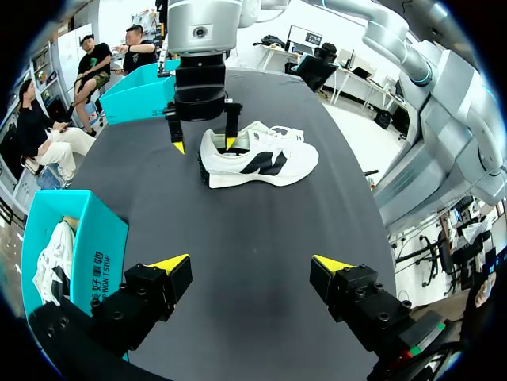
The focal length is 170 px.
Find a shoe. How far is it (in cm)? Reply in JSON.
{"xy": [268, 155], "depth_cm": 32.9}
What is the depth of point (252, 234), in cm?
32.0
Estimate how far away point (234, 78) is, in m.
0.739
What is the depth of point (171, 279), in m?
0.072
